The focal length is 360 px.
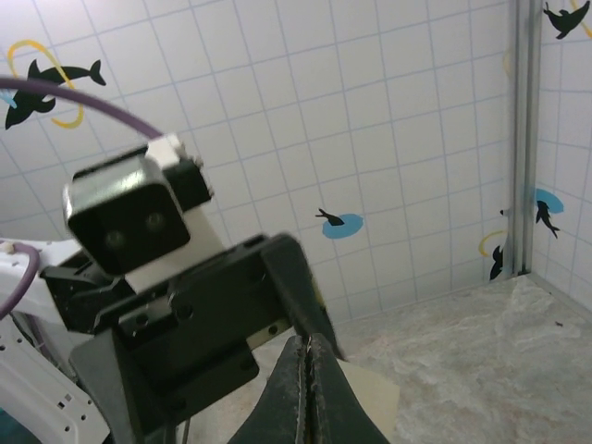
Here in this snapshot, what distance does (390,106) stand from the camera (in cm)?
65.2

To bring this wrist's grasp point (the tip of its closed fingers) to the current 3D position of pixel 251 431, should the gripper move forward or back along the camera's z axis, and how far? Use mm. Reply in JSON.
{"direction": "back", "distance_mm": 41}

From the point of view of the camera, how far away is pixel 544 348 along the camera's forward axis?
1.931 ft

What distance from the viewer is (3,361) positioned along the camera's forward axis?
379 millimetres

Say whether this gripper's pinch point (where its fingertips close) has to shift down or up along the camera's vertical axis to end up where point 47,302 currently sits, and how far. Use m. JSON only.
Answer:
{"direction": "down", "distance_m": 0.029}

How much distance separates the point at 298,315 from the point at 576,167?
2.193 ft

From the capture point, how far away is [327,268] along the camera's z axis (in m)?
0.764

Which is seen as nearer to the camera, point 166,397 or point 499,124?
point 166,397

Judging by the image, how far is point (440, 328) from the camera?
2.229 feet

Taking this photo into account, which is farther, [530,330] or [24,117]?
[530,330]

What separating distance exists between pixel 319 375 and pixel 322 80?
0.615 m

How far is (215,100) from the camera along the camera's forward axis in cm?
60.8

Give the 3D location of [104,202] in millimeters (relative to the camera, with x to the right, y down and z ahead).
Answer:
(-76, -8, 140)

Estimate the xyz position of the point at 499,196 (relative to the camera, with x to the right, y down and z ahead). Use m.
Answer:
(0.420, -0.054, 0.753)

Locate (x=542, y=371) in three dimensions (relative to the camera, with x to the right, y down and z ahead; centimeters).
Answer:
(37.5, 23.0, 55.2)

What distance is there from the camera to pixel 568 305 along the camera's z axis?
2.170ft

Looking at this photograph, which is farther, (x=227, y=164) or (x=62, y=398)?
(x=227, y=164)

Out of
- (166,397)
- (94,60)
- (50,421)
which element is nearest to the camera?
(166,397)

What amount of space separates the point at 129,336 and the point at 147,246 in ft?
0.166

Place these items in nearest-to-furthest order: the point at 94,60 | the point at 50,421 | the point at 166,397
the point at 166,397 < the point at 50,421 < the point at 94,60

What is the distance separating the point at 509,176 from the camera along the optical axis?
73.3cm

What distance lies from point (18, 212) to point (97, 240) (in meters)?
0.642

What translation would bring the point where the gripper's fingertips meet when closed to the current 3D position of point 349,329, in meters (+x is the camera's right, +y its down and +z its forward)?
(0.098, 0.182, 0.637)

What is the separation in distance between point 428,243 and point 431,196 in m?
0.107

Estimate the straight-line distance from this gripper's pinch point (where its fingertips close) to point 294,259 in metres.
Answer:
0.084

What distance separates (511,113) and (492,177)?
0.127 m

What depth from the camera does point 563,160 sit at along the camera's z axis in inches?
24.83
